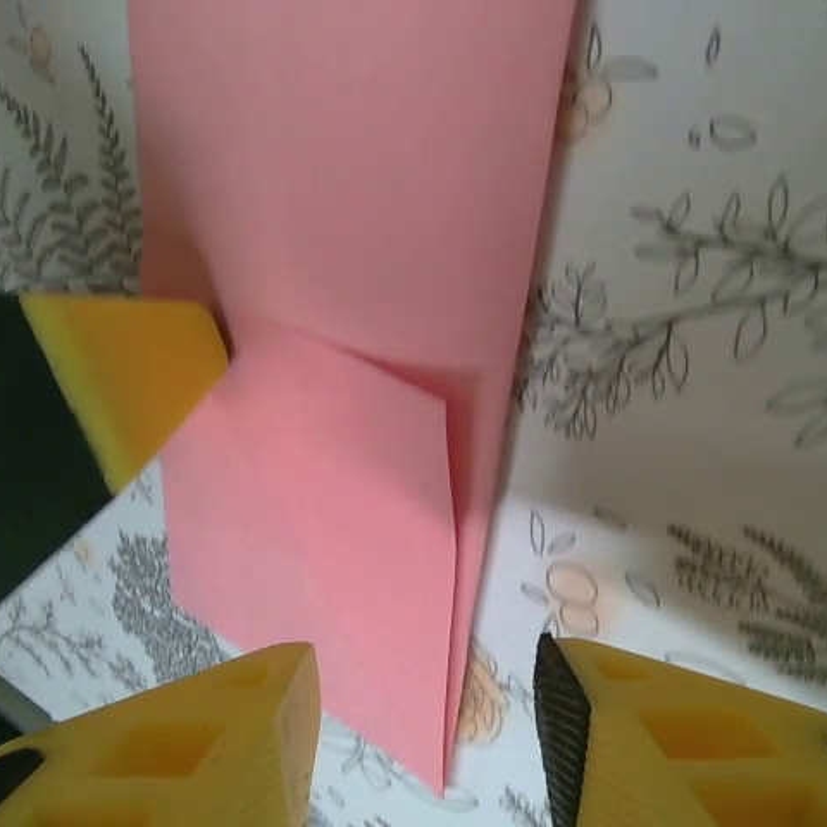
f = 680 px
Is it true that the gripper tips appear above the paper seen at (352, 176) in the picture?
No.
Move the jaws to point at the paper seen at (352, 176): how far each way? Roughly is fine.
Slide 1 centimetre to the left and 6 centimetres up.
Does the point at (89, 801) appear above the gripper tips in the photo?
No.
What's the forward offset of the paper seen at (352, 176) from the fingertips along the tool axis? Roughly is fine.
Roughly 5 centimetres ahead of the tips.
